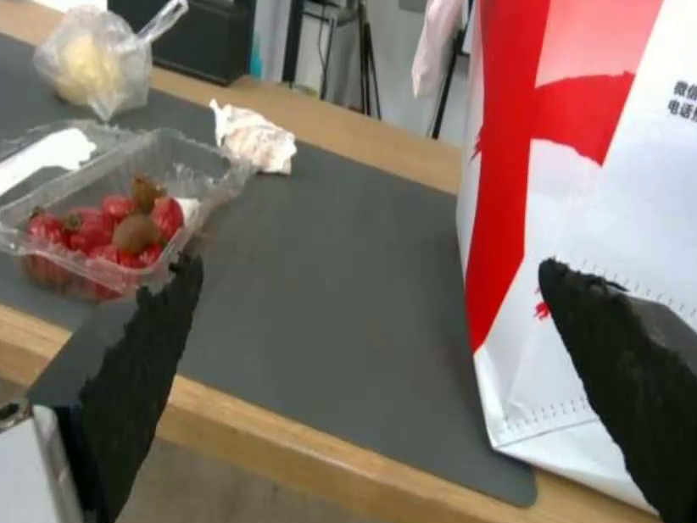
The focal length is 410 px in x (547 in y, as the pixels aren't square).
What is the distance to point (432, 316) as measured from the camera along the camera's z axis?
13.80 inches

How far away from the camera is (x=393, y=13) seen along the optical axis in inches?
120.49

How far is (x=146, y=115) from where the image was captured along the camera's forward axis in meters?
0.50

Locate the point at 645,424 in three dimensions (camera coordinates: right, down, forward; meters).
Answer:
(0.063, 0.026, 0.088)

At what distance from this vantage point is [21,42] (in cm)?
58.4

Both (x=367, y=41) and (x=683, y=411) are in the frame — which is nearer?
(x=683, y=411)

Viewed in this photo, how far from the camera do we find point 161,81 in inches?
25.25

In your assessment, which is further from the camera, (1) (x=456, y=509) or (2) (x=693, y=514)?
(1) (x=456, y=509)

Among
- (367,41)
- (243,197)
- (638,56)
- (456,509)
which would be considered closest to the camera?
(638,56)

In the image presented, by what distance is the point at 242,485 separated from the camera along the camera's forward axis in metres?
1.04

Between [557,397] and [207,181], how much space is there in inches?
13.15

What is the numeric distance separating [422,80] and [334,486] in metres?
0.25

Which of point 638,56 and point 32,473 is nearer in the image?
point 32,473

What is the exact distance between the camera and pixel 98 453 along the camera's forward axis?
0.07 meters

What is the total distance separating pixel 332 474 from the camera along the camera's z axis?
22.8cm

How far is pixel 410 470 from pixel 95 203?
0.27 meters

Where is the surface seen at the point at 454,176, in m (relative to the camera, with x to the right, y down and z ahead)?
(0.169, -0.102, 0.664)

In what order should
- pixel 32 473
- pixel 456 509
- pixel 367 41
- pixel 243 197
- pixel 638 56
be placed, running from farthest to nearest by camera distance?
1. pixel 367 41
2. pixel 243 197
3. pixel 456 509
4. pixel 638 56
5. pixel 32 473

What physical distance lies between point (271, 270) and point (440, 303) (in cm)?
15.1

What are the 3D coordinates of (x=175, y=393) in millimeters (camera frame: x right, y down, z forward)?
(-97, 56, 227)

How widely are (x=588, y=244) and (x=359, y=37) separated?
8.909ft

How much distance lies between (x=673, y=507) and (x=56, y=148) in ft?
1.38

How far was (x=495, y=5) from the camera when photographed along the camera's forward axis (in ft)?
0.85
